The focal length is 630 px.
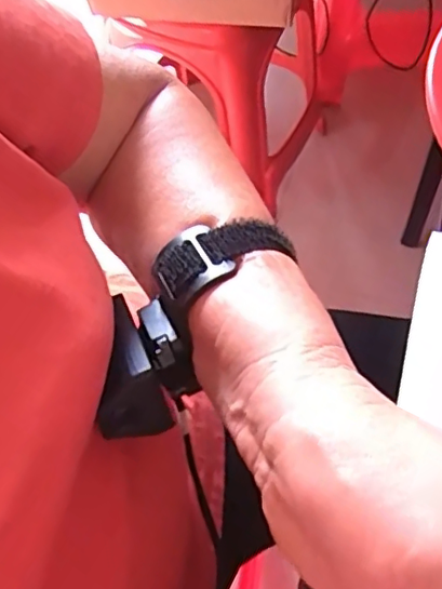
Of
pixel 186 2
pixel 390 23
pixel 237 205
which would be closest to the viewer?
pixel 237 205

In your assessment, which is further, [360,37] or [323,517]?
[360,37]

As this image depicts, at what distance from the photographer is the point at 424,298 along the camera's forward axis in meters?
0.283

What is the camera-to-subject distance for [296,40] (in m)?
1.132

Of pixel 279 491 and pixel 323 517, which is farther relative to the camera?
pixel 279 491

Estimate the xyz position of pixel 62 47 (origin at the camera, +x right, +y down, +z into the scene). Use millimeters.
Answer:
(-72, -112, 273)

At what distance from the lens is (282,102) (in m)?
1.253

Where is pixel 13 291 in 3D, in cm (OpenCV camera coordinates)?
(-7.1, -0.2, 21.8)

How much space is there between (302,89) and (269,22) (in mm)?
455

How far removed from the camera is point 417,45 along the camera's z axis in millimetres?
1072

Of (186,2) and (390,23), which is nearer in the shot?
(186,2)

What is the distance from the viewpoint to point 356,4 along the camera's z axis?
1070 mm

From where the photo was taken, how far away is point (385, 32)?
1.087 metres

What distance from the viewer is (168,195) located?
0.294 m

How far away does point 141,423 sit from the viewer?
26.9cm

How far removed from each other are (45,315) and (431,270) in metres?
0.171

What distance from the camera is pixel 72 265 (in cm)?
24.8

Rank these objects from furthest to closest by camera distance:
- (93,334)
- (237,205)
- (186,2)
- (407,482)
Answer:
(186,2) > (237,205) > (93,334) > (407,482)

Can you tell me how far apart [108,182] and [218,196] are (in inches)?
2.75

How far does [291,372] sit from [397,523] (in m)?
0.060

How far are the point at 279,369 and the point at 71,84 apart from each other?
16.0 centimetres

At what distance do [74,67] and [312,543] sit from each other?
216mm

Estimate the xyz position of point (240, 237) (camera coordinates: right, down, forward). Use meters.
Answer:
(0.008, -0.025, 0.263)
